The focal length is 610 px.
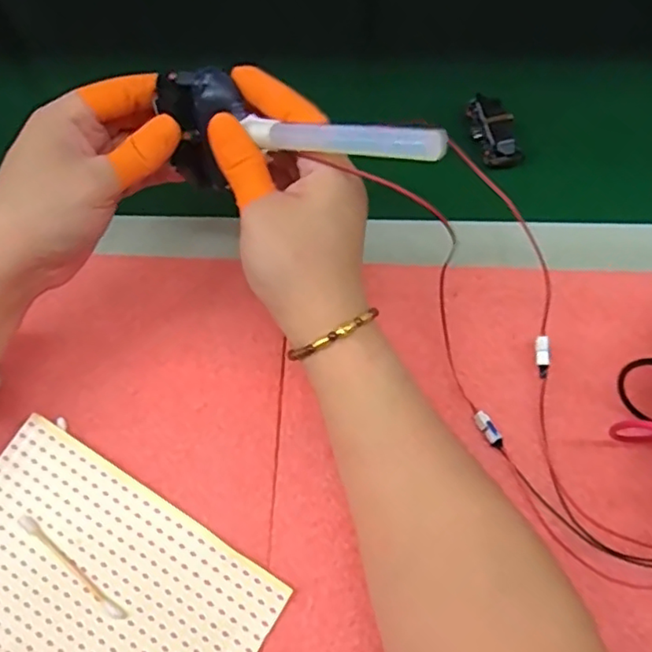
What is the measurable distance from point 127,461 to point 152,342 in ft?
0.22

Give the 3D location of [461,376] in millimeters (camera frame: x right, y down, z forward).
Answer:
(77, 29, 345)

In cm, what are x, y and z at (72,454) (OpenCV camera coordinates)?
(-13.7, 6.9, 32.8)

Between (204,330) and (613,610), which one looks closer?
(613,610)

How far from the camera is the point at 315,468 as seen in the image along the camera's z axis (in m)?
0.33

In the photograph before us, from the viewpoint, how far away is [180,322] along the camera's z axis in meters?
0.36

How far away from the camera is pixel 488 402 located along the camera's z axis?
33.9 centimetres

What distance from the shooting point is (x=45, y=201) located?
0.28 meters

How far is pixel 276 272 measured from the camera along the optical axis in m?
0.27

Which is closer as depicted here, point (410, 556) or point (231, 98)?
point (410, 556)

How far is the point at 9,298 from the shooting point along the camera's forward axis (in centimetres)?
29.3

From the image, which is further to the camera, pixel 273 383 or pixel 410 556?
pixel 273 383

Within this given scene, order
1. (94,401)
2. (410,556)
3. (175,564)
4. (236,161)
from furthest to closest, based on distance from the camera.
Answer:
(94,401) > (175,564) > (236,161) > (410,556)

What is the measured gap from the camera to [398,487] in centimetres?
25.7

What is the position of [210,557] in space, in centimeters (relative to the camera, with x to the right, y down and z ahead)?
(-5.9, 11.9, 31.4)

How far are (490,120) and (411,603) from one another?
0.30 metres

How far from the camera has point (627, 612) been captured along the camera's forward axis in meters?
0.30

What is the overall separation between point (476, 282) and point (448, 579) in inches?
6.97

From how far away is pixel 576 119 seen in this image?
436mm

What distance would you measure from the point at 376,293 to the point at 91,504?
19.3cm

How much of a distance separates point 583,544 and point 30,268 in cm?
30.5

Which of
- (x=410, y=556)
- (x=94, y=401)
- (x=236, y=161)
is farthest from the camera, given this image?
(x=94, y=401)

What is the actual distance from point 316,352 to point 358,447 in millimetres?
46
